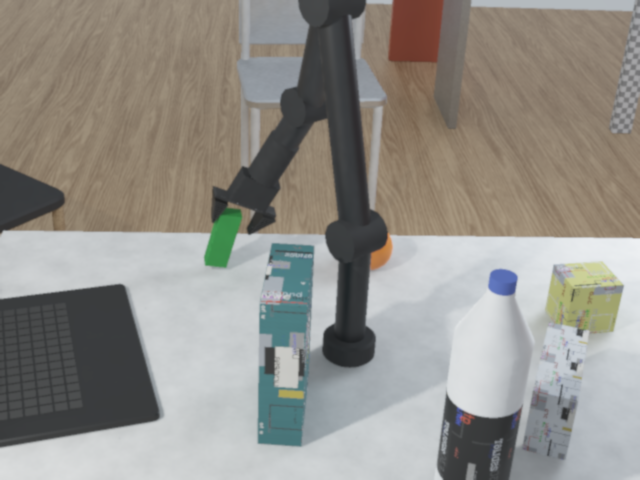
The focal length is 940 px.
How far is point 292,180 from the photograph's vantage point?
11.192 feet

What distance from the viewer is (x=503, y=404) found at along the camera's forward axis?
1032 millimetres

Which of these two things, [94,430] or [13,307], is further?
[13,307]

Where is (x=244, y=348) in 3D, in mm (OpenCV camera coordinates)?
(-112, 161, 1398)

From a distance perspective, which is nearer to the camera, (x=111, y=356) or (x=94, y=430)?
(x=94, y=430)

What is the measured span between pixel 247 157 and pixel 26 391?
6.944 feet

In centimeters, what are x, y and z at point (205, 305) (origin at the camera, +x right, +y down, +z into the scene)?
(-18.2, 10.4, 149.6)

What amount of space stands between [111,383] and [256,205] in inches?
14.93

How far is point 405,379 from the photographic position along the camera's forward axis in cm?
134.8

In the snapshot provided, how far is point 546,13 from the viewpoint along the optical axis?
5.613 m

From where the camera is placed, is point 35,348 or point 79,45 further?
point 79,45

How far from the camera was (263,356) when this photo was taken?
3.763 ft

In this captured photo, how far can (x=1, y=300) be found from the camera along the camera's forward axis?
4.795 ft

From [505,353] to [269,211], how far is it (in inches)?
24.43

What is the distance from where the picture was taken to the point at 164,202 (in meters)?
3.213

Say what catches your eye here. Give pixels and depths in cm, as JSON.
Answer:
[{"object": "block", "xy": [223, 238], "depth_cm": 154.1}, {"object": "laptop", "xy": [71, 365], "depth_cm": 132.2}]

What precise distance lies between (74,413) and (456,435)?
1.655ft

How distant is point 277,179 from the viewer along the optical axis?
147.3cm
